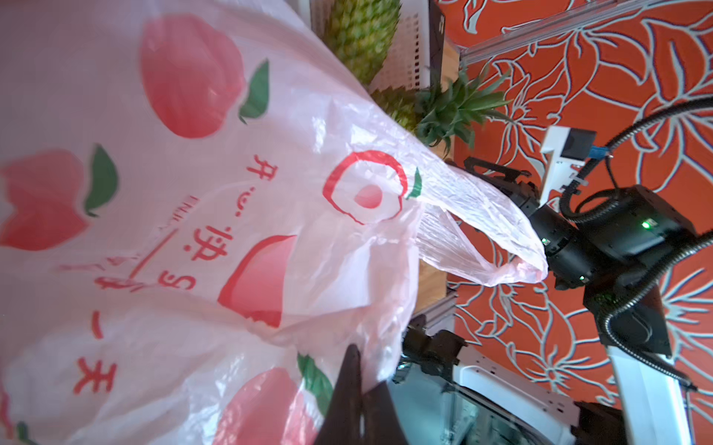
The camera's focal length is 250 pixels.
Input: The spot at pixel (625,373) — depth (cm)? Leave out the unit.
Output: 28.7
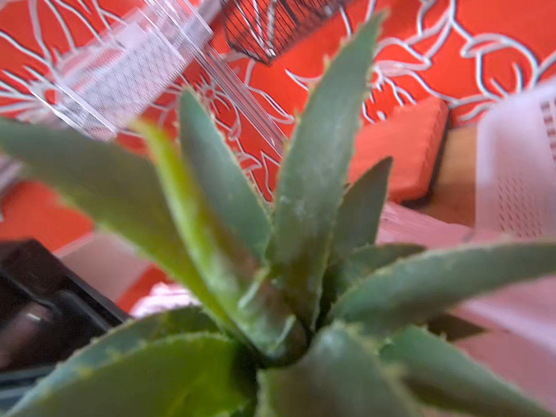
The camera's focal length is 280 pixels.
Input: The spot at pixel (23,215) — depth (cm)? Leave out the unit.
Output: 49.0
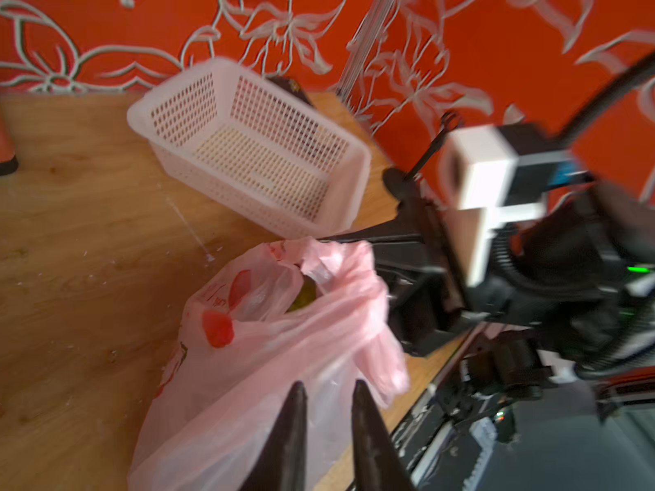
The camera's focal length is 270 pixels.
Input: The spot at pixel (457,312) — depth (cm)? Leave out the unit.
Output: 17.1
